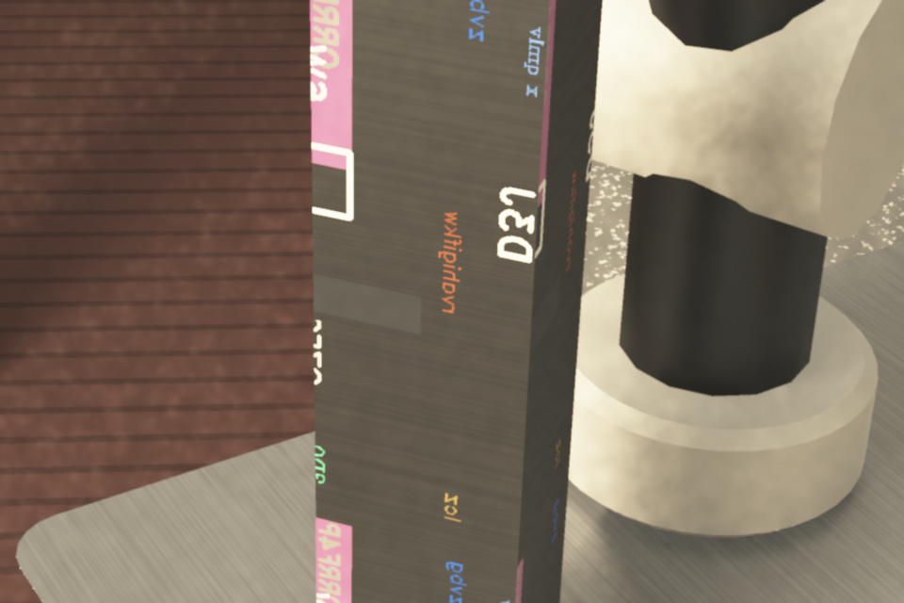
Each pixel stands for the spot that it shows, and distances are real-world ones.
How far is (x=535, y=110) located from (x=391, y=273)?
0.049 meters

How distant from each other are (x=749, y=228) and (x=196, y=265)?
1.868 m

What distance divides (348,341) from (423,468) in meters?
0.032

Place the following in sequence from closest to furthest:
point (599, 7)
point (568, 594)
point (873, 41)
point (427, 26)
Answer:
point (427, 26), point (599, 7), point (873, 41), point (568, 594)

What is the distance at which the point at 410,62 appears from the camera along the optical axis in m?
0.375

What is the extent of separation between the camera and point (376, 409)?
0.419 metres

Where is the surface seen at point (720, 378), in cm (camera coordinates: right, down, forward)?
(6.9, 2.0, 53.0)

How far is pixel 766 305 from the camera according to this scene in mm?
520

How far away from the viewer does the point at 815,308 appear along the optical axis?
1.762ft

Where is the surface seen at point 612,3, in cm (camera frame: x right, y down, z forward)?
(3.8, -7.1, 49.3)

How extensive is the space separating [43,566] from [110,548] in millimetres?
18

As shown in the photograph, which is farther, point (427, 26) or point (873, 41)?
point (873, 41)

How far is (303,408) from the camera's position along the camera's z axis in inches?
83.00

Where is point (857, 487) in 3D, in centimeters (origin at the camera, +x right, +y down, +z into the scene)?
(11.0, 5.1, 56.0)

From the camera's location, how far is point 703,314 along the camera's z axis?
1.711 ft

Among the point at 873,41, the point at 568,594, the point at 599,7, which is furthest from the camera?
the point at 568,594

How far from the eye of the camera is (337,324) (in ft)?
1.350

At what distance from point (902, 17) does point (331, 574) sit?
0.187m

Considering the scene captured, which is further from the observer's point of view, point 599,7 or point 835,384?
point 835,384

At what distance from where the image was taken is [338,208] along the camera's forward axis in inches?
15.63

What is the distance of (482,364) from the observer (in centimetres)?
40.4

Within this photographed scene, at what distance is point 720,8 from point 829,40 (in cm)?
2.6

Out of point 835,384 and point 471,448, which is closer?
point 471,448
